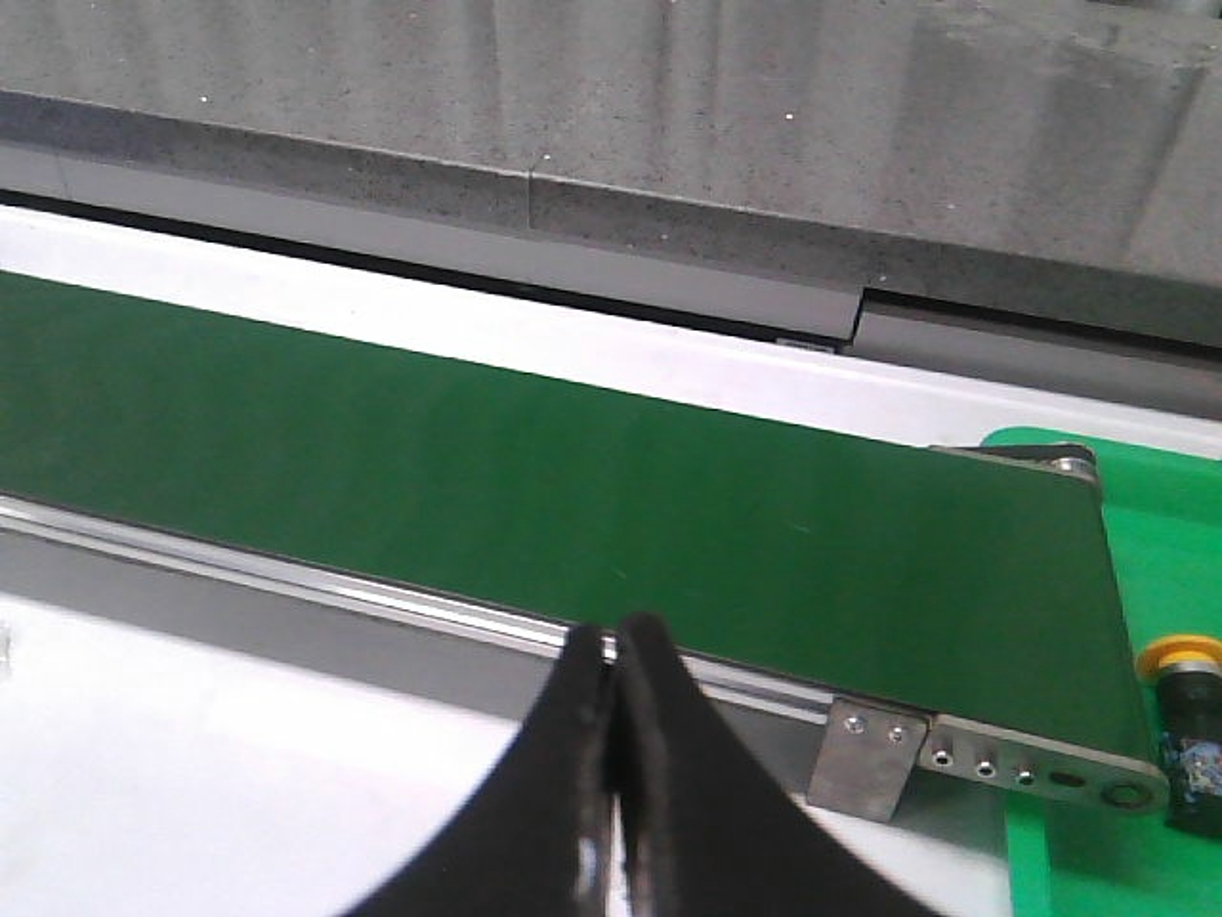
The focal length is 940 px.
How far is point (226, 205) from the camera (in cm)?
67.7
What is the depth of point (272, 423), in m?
0.43
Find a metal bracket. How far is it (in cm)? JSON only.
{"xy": [871, 744], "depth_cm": 34.6}
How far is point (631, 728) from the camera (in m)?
0.09
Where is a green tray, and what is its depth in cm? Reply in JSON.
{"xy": [1079, 864], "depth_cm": 36.4}
